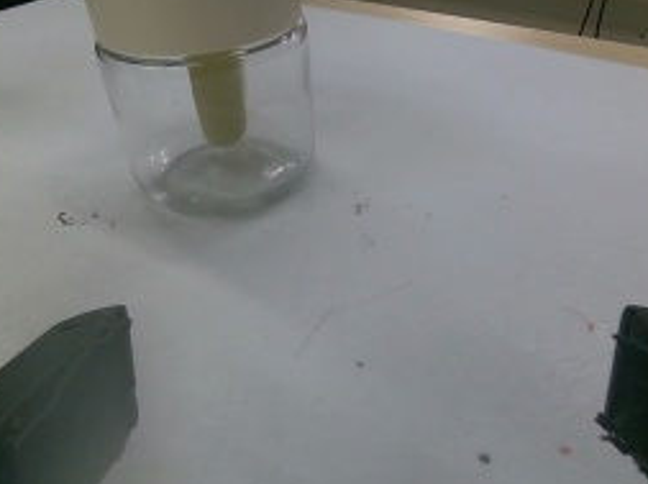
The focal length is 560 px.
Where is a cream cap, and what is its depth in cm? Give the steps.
Position in the image: (154, 21)
Endpoints: (93, 21), (295, 21)
Apparent size = 295 - 93 = 202 px
Actual size ≈ 7.2 cm
Distance = focal length · actual size / apparent size = 560 · 7.2 / 202 = 20.0 cm
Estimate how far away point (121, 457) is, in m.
0.157
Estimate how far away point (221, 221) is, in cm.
24.0
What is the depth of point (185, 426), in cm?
16.3
